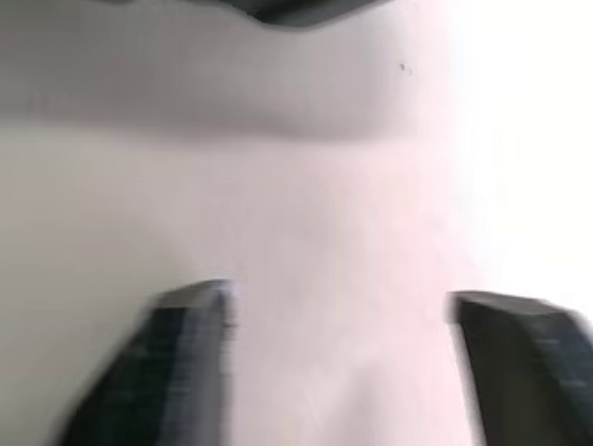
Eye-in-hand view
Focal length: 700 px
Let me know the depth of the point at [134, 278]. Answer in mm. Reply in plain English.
From the viewpoint of this photo, the point at [134, 278] is 98 millimeters away.
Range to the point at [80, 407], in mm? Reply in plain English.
Looking through the camera, the point at [80, 407] is about 76 millimeters away.
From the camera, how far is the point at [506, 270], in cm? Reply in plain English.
From where the picture was taken, the point at [506, 270] is about 19 centimeters away.
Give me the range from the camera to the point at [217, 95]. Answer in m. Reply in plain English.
Along the camera's viewing axis, the point at [217, 95] is 0.12 meters out.
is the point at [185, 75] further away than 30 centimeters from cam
no
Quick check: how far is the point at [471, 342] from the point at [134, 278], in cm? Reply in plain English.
In the real scene, the point at [471, 342] and the point at [134, 278] are separated by 6 centimeters, point to point.
